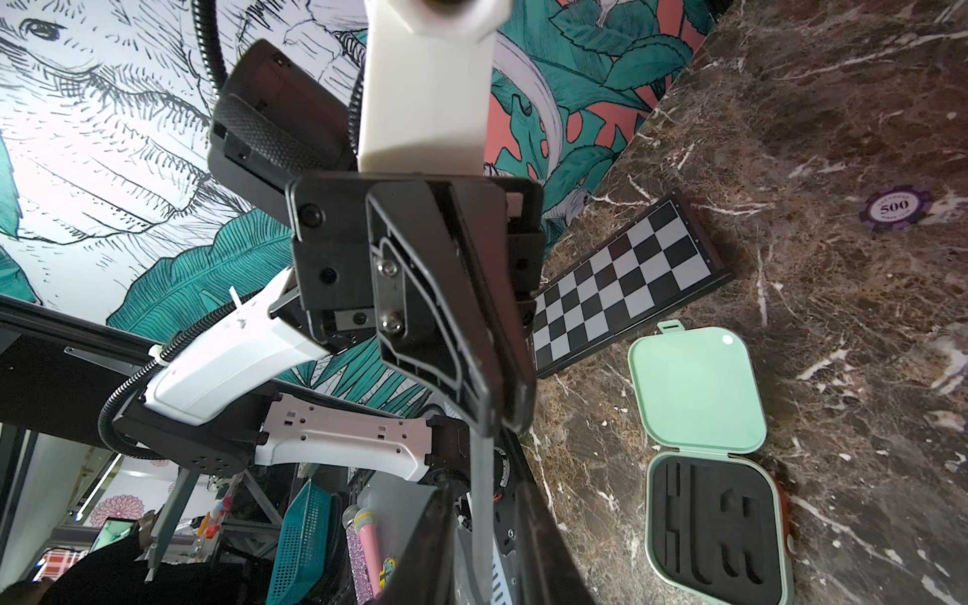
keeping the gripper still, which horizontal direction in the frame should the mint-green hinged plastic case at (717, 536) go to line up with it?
left
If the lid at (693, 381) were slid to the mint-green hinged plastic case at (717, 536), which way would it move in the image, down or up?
down
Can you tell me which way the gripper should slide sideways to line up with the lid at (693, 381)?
right
